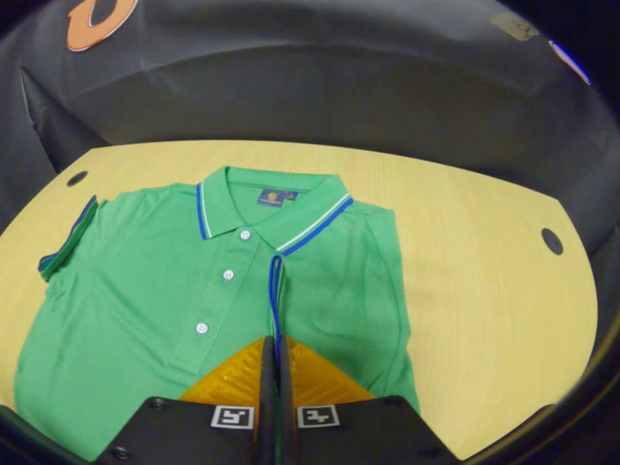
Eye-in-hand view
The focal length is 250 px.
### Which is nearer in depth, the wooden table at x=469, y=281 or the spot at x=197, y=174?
The wooden table at x=469, y=281.

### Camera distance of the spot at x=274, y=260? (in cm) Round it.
20 centimeters.

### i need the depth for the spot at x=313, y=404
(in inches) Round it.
3 inches.

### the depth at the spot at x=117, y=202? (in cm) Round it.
26 centimeters.

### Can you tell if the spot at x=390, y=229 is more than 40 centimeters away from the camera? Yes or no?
No.

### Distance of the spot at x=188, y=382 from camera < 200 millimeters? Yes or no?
Yes.

